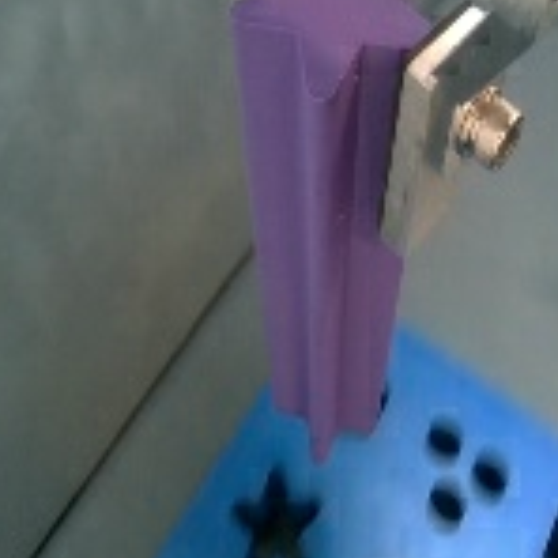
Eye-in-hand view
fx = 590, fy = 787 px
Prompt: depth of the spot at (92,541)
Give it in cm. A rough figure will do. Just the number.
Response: 35

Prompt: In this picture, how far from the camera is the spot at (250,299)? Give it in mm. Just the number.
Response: 428

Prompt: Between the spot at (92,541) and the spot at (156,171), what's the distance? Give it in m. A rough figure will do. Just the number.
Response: 0.18

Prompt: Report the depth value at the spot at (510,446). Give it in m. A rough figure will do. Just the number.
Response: 0.31

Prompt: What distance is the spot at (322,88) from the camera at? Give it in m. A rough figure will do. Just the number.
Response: 0.12

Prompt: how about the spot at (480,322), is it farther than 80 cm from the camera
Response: No.

